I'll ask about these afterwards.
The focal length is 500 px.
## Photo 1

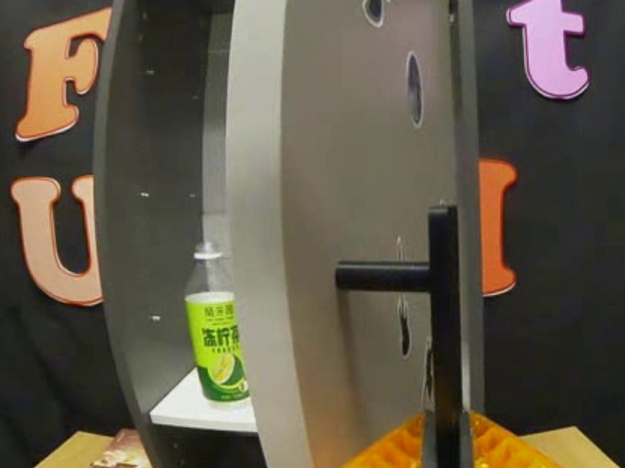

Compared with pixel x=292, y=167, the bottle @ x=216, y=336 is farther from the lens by 43.2 cm.
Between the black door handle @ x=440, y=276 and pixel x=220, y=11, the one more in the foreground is the black door handle @ x=440, y=276.
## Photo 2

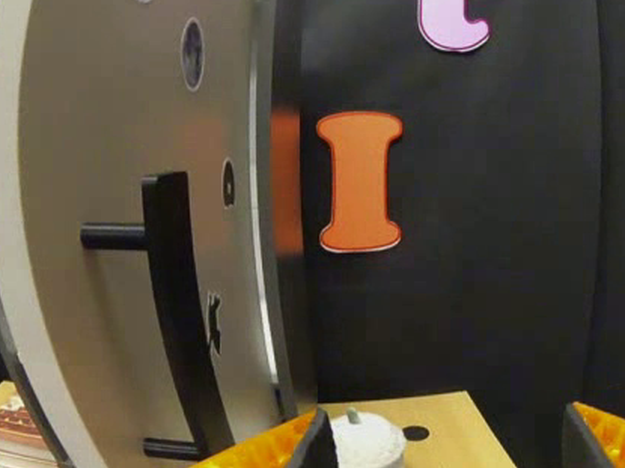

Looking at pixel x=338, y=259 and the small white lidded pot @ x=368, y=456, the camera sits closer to the small white lidded pot @ x=368, y=456.
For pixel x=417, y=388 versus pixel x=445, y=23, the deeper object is pixel x=417, y=388.
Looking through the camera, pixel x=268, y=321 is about 53.4 cm away.
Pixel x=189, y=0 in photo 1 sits 65.8 cm from the camera.
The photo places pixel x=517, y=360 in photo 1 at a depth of 99.6 cm.
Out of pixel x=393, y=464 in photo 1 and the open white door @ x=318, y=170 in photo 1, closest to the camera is pixel x=393, y=464 in photo 1.
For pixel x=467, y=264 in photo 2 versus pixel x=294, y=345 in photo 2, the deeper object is pixel x=467, y=264 in photo 2.
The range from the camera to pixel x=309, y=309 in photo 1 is 13.0 cm.
